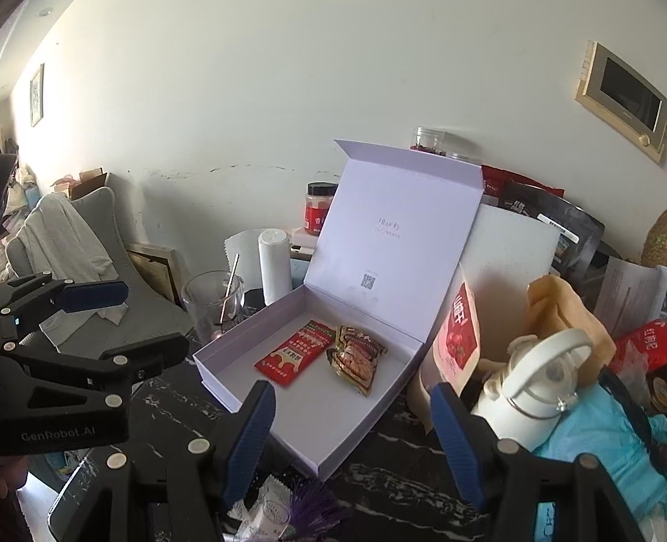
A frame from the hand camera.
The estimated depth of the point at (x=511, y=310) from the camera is 32.2 cm.
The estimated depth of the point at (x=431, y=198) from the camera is 39.2 cm.
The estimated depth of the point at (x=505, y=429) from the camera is 22.9 cm.
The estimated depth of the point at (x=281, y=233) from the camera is 50.2 cm.
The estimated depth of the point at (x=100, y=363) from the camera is 9.5 cm.
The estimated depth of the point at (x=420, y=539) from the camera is 20.4 cm.
